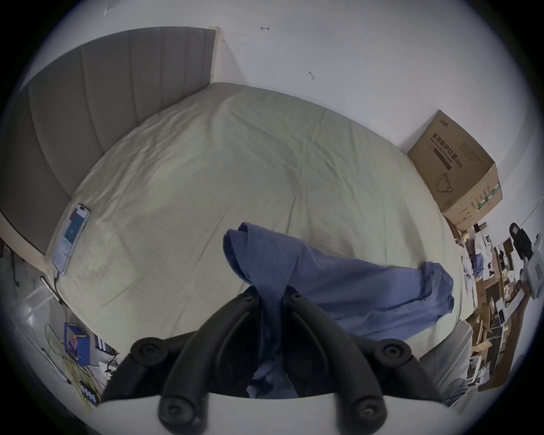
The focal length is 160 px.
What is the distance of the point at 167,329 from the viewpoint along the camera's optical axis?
0.151 m

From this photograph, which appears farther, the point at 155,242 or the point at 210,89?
the point at 210,89

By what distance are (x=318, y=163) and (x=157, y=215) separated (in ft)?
1.292

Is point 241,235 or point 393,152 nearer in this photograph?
point 241,235

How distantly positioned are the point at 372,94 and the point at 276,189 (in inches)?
39.32

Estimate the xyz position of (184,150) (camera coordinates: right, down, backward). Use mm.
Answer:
(-209, -162, -325)

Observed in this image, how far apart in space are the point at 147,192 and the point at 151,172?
2.21 inches

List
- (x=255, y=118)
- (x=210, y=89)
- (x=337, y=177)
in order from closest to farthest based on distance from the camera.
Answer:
(x=337, y=177) < (x=255, y=118) < (x=210, y=89)

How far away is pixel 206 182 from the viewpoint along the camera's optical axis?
0.952ft

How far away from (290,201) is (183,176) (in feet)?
0.726

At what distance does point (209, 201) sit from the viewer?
0.271m

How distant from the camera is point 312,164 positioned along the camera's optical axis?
1.312ft

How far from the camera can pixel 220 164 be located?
323 millimetres

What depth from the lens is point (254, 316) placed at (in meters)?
0.078

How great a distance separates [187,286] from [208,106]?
606mm

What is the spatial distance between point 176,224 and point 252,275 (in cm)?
19.1

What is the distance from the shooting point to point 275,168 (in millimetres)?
356

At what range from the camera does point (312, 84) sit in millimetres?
718

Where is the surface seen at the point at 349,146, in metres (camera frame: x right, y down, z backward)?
(0.302, -0.282, -0.545)

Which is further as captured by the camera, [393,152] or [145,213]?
[393,152]

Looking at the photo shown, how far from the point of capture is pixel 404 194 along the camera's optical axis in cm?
48.5

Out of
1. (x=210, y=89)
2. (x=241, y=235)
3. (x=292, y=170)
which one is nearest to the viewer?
(x=241, y=235)

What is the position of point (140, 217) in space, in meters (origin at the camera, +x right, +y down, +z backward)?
(-0.228, -0.001, -0.219)
